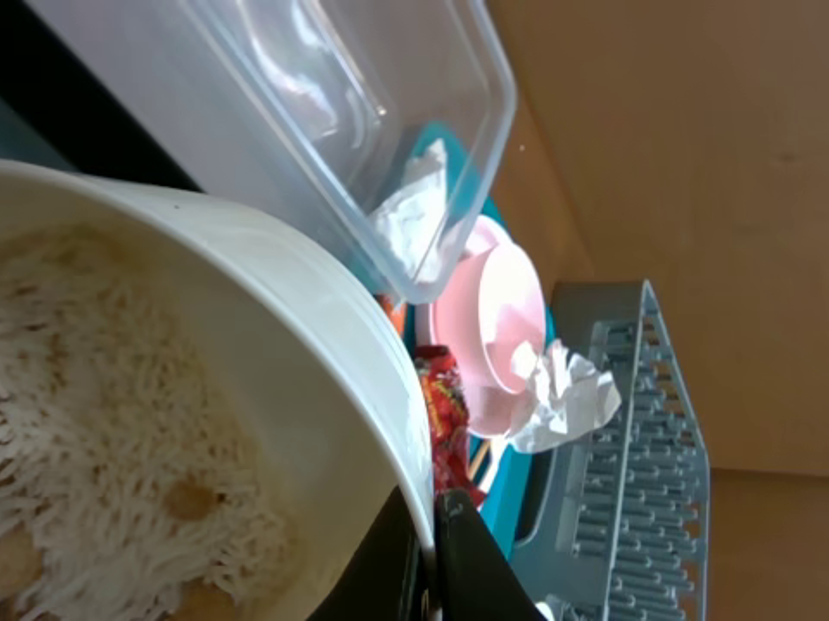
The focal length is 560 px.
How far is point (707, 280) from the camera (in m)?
0.770
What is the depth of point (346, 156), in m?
0.363
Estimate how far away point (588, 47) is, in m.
0.571
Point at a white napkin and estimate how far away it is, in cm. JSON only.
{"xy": [569, 404], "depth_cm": 45.6}
